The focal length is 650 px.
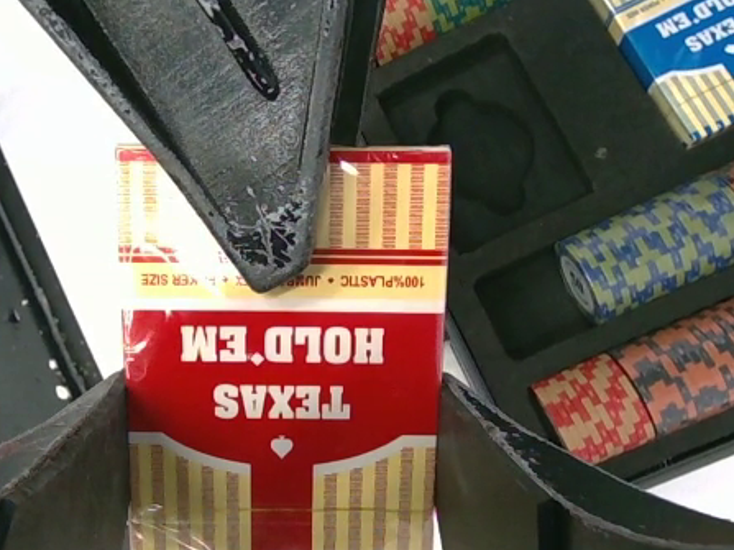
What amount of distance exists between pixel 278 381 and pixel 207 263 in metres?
0.027

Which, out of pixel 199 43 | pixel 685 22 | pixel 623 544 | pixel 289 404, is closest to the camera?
pixel 623 544

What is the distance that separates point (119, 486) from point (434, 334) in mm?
67

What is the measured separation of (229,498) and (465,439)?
1.97 inches

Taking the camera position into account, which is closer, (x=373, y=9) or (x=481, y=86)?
(x=373, y=9)

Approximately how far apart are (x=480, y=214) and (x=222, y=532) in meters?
0.215

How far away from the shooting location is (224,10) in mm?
103

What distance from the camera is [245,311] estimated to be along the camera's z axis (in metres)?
0.124

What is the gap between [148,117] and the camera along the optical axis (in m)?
0.106

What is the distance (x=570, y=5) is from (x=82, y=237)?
29.3cm

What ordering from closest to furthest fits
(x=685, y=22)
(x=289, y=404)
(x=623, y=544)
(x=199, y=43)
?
(x=623, y=544), (x=199, y=43), (x=289, y=404), (x=685, y=22)

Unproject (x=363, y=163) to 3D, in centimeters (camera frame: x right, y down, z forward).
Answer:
(-0.1, -2.1, 12.3)

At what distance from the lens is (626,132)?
29.7 cm

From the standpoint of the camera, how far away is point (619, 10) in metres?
0.300

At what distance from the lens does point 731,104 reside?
28.5 centimetres

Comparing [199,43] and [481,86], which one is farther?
[481,86]

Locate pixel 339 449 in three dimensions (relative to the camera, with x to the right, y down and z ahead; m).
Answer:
(-0.006, 0.035, 0.128)

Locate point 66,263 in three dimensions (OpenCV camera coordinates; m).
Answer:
(-0.183, -0.007, 0.376)

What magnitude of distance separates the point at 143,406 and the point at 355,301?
47 mm

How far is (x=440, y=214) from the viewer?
4.92 inches

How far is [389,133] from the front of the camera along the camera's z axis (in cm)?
31.2

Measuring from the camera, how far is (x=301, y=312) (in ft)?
0.408
